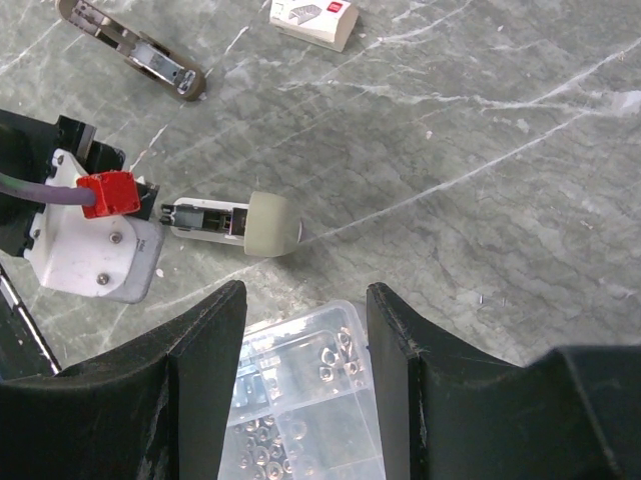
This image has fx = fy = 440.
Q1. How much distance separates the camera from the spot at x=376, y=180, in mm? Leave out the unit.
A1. 285

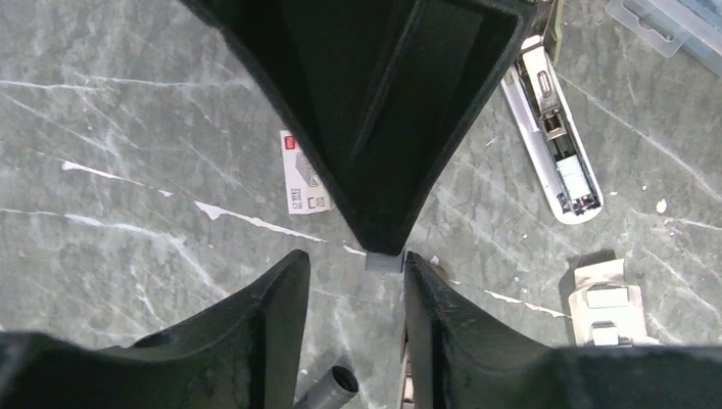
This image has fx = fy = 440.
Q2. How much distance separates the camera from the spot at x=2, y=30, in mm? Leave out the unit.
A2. 333

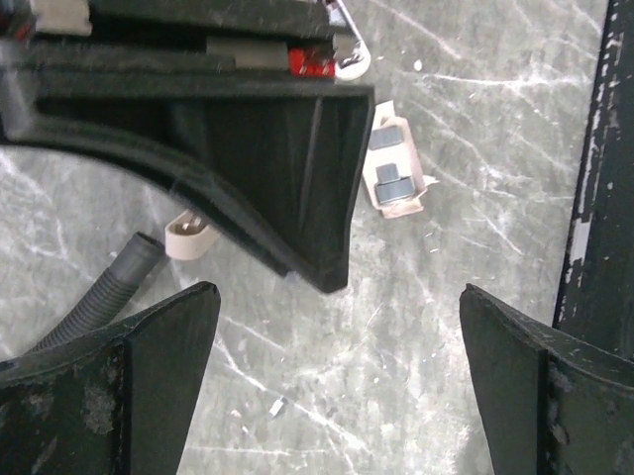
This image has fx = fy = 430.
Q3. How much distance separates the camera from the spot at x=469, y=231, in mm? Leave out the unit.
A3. 306

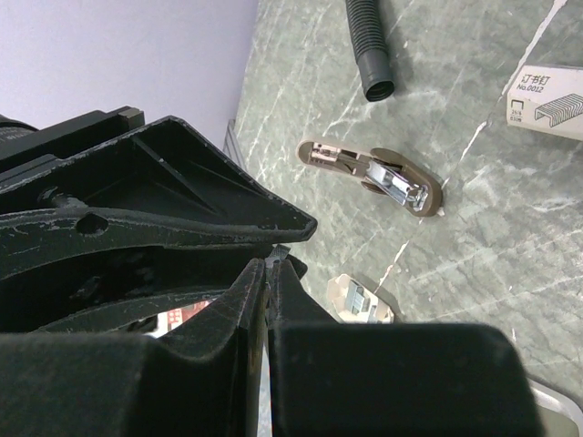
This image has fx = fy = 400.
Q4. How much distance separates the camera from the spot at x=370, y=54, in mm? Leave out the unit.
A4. 297

